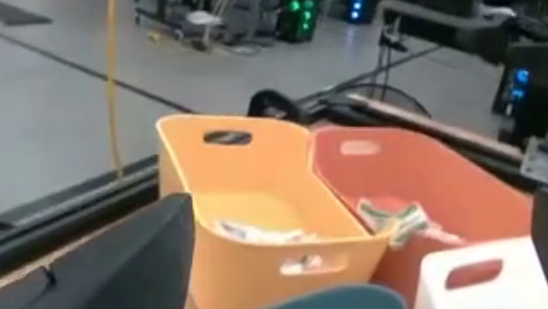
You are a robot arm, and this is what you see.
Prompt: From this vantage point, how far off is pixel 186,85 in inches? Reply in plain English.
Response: I'd say 107.0 inches.

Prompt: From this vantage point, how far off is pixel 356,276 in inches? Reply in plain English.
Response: I'd say 14.8 inches.

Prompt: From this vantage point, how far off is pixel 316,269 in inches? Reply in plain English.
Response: I'd say 14.1 inches.

